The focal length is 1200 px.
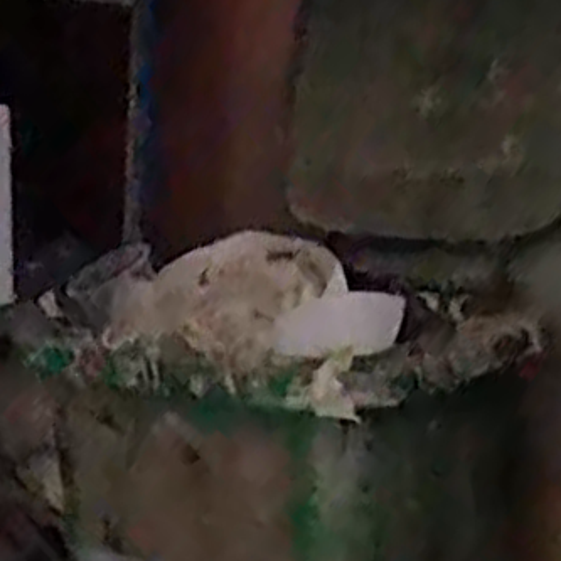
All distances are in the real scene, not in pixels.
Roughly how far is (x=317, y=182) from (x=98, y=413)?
0.479 metres

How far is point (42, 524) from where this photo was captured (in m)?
1.420

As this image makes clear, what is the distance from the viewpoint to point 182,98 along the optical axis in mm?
1472

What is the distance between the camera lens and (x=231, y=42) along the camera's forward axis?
138.4 centimetres

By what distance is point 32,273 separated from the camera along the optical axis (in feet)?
3.840

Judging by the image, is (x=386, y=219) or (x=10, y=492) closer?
(x=386, y=219)

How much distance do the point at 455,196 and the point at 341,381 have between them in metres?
0.373

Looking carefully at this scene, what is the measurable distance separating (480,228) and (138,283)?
34.0cm

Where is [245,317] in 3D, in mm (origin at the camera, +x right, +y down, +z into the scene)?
(-31, 33, 1061)

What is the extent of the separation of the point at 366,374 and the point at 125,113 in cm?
52.6

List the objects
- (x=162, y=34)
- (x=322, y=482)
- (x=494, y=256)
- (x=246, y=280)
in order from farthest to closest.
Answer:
1. (x=162, y=34)
2. (x=494, y=256)
3. (x=246, y=280)
4. (x=322, y=482)

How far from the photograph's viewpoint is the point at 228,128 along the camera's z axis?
1466mm

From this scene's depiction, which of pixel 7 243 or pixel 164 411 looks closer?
pixel 164 411

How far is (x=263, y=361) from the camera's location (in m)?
0.907

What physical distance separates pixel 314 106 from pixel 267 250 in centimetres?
30.4

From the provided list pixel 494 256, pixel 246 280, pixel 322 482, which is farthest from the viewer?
pixel 494 256

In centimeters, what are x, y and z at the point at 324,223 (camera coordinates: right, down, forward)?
(4.9, -6.5, 137.6)

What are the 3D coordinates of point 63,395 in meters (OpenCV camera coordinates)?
(-0.184, 0.097, 1.003)

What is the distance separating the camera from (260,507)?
0.968 metres

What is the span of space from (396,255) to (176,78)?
1.202 feet

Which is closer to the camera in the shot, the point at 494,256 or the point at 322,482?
the point at 322,482

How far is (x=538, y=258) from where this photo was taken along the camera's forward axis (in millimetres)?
1173

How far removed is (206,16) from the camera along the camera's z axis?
1367mm
